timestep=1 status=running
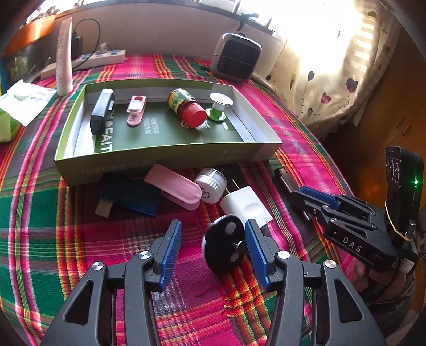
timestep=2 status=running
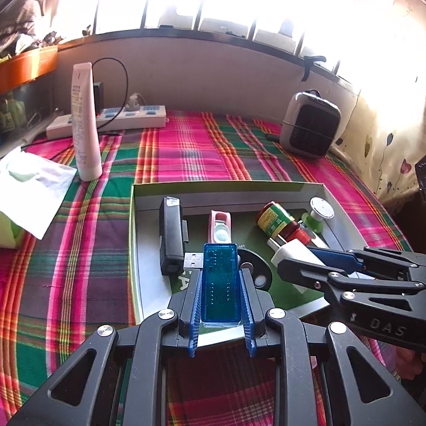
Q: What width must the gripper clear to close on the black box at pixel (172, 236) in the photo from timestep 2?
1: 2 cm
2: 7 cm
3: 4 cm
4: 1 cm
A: 1
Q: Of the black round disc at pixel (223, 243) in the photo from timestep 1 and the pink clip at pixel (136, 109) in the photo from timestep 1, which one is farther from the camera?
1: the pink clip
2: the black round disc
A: 1
